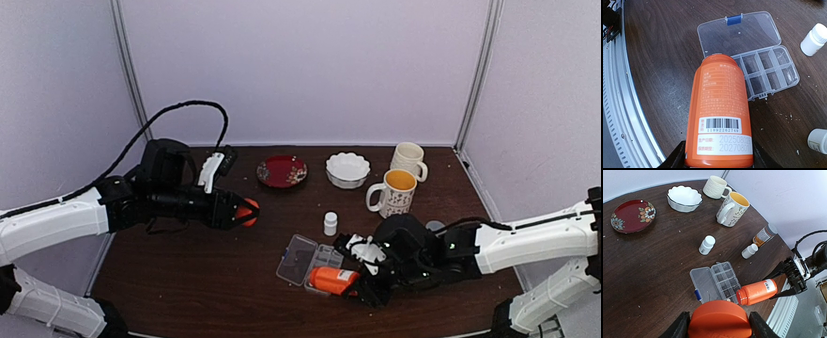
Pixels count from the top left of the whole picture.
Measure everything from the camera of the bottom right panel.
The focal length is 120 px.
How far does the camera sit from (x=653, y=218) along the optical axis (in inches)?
12.52

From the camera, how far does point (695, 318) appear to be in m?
0.075

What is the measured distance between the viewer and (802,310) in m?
0.440

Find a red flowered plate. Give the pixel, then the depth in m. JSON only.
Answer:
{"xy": [634, 215], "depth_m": 0.303}

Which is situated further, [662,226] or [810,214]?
[810,214]

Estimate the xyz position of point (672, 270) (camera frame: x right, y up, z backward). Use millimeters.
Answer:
(-121, -34, -293)

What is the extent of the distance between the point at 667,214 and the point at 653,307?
30.4cm

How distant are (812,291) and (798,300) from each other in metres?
0.234

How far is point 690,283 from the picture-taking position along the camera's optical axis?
298 millimetres

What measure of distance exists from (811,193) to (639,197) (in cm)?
83.4

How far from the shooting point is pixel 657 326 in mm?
214

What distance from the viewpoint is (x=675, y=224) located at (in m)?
0.366

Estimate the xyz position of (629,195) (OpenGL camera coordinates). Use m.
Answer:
(-0.359, 0.253, -0.337)

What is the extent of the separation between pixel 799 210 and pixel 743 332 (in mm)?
726

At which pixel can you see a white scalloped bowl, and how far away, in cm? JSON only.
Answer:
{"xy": [684, 198], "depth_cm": 43.3}

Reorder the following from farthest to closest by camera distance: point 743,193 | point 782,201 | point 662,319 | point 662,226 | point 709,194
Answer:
point 743,193, point 782,201, point 709,194, point 662,226, point 662,319

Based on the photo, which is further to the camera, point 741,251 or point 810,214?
point 810,214

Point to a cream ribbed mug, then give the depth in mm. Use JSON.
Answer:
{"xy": [715, 186], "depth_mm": 470}

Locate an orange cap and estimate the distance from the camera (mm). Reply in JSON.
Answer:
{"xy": [719, 320], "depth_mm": 75}

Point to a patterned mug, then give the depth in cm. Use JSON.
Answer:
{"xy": [731, 209], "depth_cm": 38.1}

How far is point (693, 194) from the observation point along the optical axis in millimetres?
436

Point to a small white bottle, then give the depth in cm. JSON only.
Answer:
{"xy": [707, 245], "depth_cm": 32.0}

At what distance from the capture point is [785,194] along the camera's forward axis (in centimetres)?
54.9
